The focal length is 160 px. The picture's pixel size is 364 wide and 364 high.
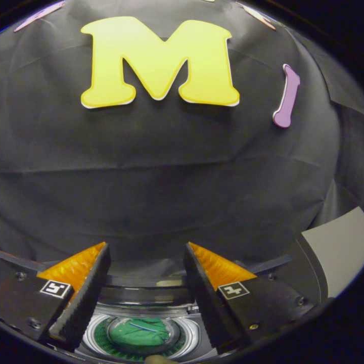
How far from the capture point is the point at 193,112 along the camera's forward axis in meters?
0.349

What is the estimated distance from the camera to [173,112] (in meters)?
0.336

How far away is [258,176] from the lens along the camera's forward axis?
1.720 ft

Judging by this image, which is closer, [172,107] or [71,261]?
[71,261]

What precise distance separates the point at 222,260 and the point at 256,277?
42 mm

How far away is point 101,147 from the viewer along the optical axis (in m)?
0.336

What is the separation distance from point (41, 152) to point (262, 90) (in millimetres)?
635

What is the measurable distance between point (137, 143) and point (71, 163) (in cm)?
17.7

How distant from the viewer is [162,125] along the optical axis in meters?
0.347

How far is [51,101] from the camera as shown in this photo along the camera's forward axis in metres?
0.231

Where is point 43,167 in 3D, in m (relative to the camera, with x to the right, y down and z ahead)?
(-0.355, -0.048, 0.310)

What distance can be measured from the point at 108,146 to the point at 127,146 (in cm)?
4.4

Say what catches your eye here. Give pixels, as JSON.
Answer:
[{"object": "grey panel", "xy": [341, 244]}, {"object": "washing machine", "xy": [142, 334]}]

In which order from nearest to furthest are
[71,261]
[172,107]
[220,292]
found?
[220,292] < [71,261] < [172,107]

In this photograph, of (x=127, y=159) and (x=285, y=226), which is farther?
(x=285, y=226)

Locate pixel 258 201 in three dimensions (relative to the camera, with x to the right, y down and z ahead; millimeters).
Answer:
(305, 83, 592)

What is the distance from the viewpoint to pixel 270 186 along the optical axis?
1.880 feet

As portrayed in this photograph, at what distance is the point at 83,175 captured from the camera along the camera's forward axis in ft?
1.180
